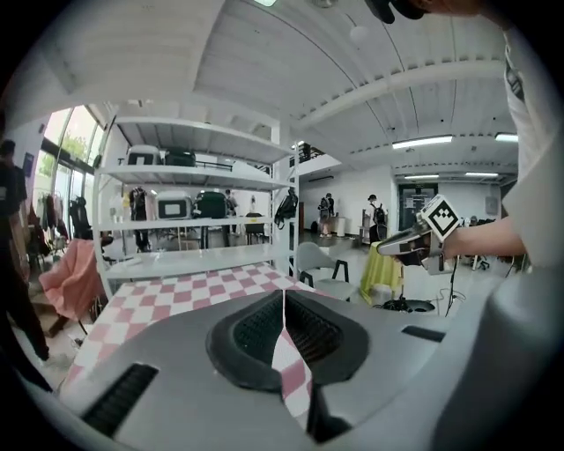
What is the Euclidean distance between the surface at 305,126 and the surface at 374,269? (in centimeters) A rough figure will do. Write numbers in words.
Two hundred fifty-eight centimetres
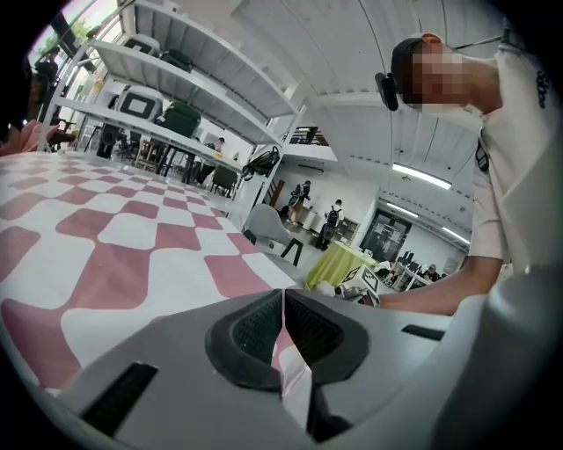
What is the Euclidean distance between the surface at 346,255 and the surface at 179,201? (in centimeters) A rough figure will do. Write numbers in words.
One hundred thirty-five centimetres
